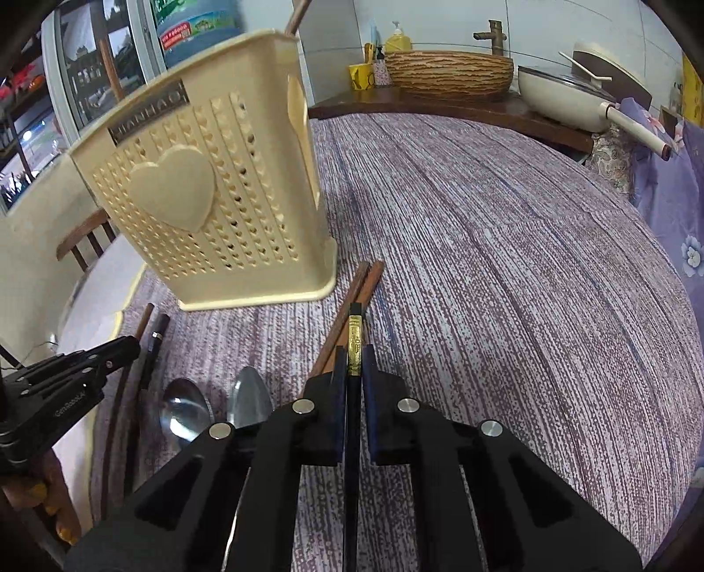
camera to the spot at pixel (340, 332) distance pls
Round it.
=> 15cm.
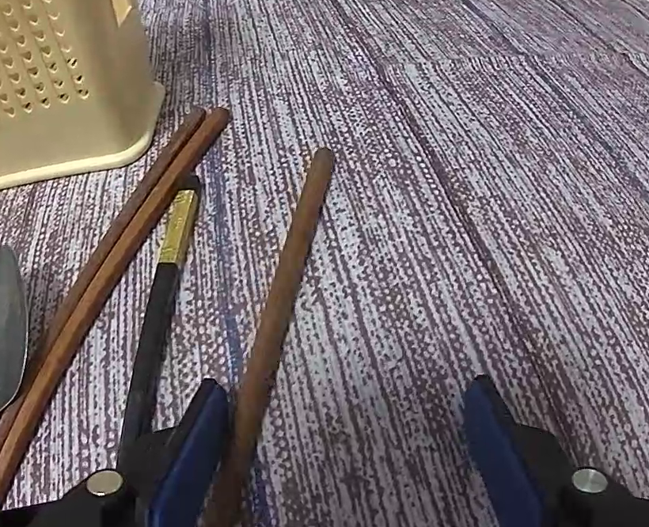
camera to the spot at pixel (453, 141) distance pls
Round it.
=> 19cm.
